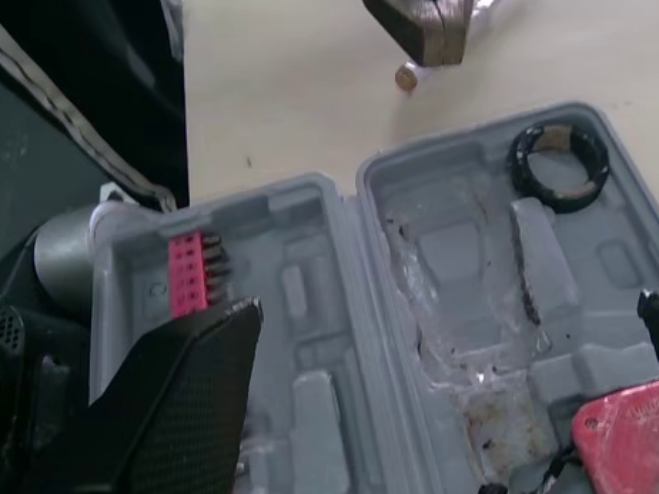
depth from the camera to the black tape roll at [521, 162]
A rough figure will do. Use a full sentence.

The distance from the camera to the black tape roll at [521, 162] is 26 centimetres.

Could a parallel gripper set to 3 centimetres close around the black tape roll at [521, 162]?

nope

